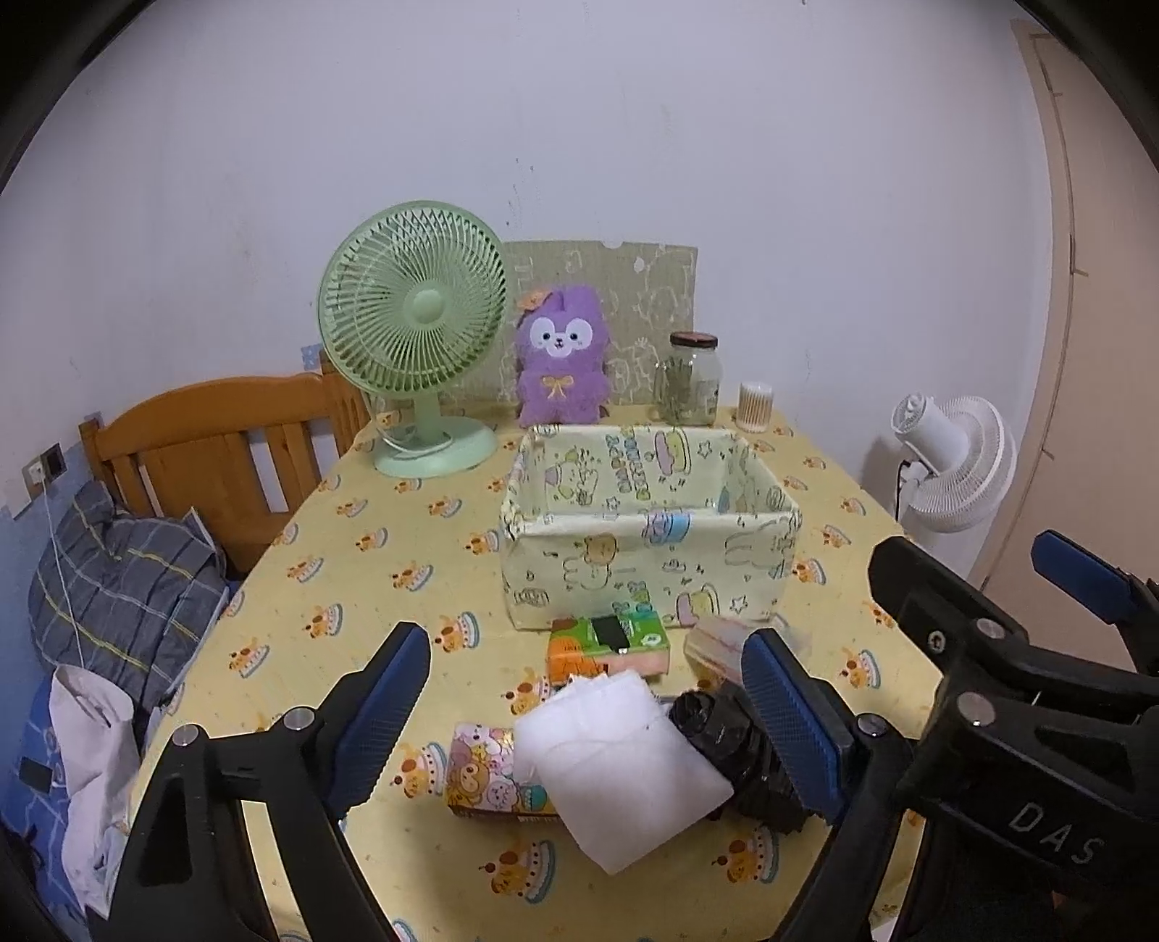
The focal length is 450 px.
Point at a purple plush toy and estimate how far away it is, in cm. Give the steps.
Position in the image: (561, 360)
Endpoints: (517, 357), (606, 354)
Size in the image = √((606 − 517)² + (357 − 354)²) = 89 px
Actual size ≈ 13.0 cm
Distance = focal length × actual size ÷ size in the image = 450 × 13.0 ÷ 89 = 65.7 cm
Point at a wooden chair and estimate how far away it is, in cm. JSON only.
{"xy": [219, 449], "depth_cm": 68.2}
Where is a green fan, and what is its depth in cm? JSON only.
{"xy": [413, 317], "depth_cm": 38.8}
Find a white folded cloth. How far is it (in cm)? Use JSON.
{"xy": [624, 769], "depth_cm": 17.5}
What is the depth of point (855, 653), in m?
0.28
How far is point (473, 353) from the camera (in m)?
0.48
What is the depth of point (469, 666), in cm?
28.4
